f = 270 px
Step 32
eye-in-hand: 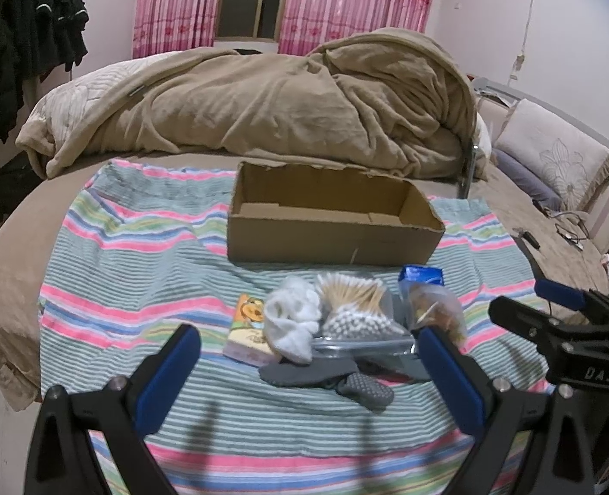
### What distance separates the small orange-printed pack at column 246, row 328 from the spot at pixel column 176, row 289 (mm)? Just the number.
97

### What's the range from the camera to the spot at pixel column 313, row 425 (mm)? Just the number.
153

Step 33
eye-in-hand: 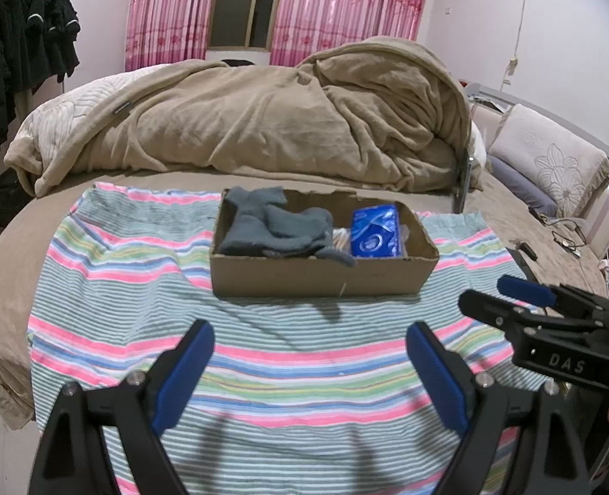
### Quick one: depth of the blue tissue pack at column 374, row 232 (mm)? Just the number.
297

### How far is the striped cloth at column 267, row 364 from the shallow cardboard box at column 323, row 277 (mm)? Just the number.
104

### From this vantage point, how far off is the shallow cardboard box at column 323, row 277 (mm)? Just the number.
272

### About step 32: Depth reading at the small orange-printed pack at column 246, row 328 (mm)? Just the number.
200

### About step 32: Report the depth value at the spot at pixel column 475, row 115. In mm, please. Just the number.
574

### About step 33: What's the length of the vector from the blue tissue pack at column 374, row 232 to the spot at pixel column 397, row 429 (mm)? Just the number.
212

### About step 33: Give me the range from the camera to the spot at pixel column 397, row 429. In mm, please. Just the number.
180

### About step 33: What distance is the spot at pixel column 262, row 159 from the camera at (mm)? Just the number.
543

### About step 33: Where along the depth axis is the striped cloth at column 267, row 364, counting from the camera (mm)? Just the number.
234

